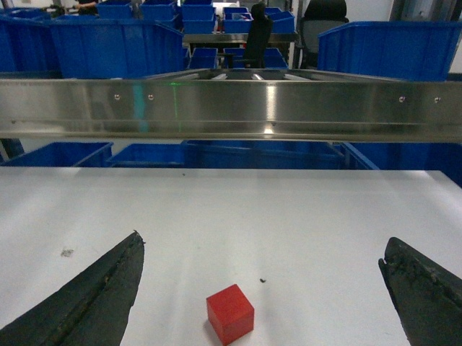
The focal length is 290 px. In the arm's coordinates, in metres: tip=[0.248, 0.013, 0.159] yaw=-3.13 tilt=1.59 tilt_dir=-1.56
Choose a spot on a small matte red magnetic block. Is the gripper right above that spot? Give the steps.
Small matte red magnetic block: pixel (229, 313)
Going straight down, the gripper lands: below the image
Offset right in the image ≈ -0.016 m
Offset up in the image ≈ 0.097 m
Image right, in the arm's axes = (cos(yaw), sin(yaw)) = (cos(-3.13), sin(-3.13)) = (-1.000, -0.012)
Image up, in the arm's axes = (-sin(yaw), cos(yaw)) = (0.012, -1.000)
Move = offset right × image right + offset up × image up = -0.016 × (-1.000, -0.012) + 0.097 × (0.012, -1.000) = (0.017, -0.097) m
Goal = tip + move = (0.248, 0.013) + (0.017, -0.097) = (0.265, -0.084) m
Length of the move = √(0.017² + (-0.097)²) = 0.098 m
Lined up (within 0.02 m)? 0.098 ≥ 0.02, so no
